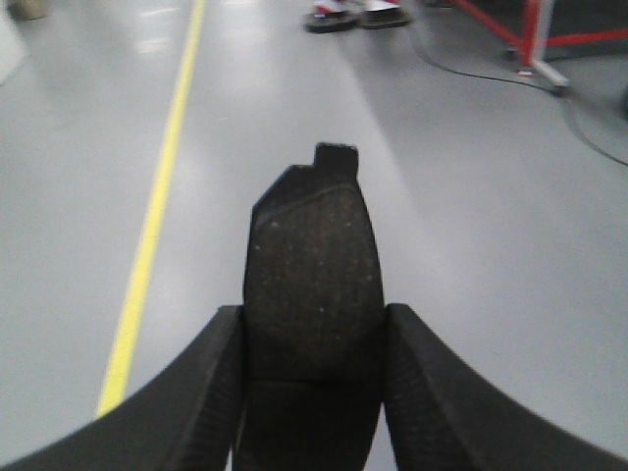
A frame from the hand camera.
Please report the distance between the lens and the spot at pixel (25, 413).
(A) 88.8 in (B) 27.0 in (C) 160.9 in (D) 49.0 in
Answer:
D
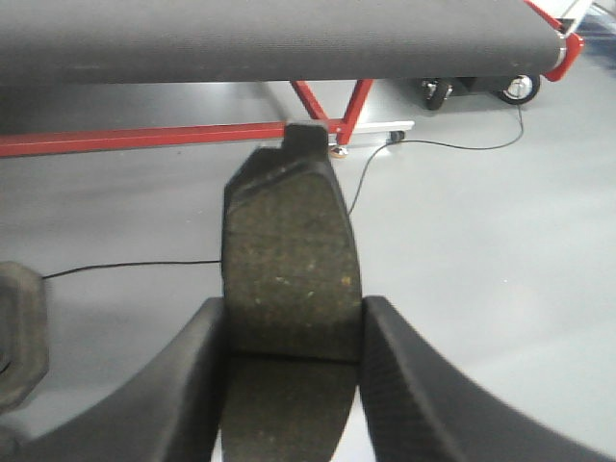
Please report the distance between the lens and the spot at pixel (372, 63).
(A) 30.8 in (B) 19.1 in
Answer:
A
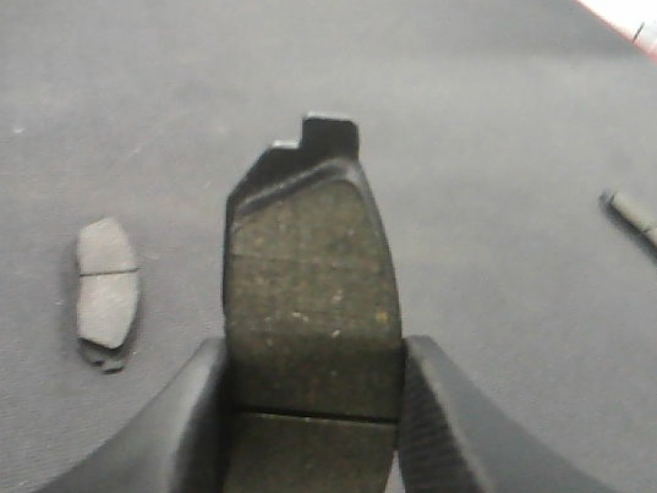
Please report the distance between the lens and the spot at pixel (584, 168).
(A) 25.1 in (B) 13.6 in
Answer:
A
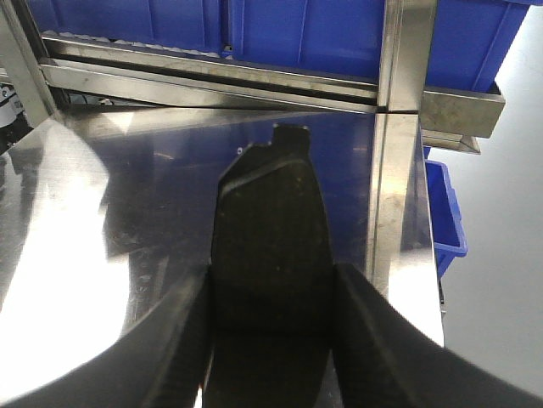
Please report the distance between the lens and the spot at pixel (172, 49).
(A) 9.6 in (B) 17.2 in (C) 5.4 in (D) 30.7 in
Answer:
D
